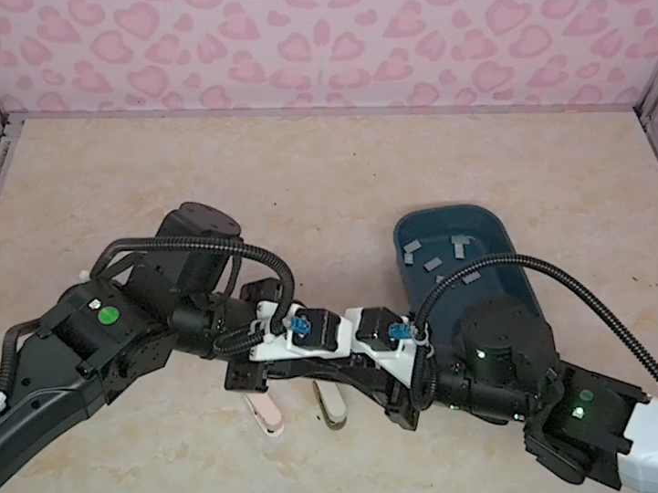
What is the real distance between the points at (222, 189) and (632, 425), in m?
0.721
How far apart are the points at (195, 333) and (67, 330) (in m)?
0.117
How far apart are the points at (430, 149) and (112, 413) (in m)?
0.663
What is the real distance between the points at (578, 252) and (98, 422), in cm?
73.5
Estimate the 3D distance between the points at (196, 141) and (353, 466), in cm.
60.0
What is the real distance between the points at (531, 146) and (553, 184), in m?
0.088
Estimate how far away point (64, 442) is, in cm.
86.9
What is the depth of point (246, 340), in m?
0.604
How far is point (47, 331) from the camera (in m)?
0.504
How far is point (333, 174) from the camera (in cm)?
114.5
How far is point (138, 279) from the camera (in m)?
0.564
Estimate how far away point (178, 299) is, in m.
0.549
